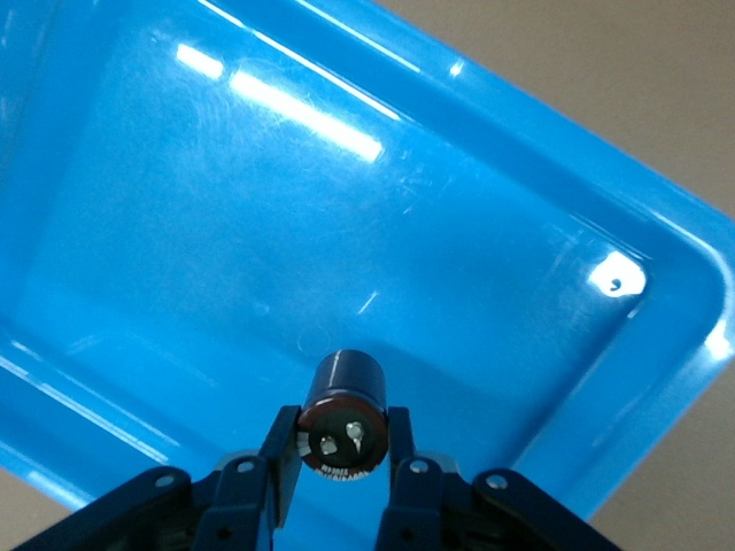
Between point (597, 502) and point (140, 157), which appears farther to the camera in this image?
point (140, 157)

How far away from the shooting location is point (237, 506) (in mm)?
95

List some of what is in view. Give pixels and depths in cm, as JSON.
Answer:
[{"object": "blue floor", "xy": [230, 230], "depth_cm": 20.5}, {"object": "capacitor", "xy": [345, 402], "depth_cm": 14.9}]

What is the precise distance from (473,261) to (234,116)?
12.2 cm

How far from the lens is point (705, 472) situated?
205 mm

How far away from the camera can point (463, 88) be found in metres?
0.149

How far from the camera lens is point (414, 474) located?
0.376 feet

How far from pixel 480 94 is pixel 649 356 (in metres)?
0.122

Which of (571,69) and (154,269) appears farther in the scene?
(154,269)

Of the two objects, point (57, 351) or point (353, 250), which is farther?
point (57, 351)

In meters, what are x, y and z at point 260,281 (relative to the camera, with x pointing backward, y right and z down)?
(-0.209, -0.052, 0.001)

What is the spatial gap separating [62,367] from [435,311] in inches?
7.82

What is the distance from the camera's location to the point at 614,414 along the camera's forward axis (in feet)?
0.588

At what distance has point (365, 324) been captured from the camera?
207mm

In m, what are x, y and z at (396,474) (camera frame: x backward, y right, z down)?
(-0.116, 0.007, 0.051)

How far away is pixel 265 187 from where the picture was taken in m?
0.199

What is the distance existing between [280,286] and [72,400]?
0.449ft

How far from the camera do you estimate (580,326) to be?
0.195 meters
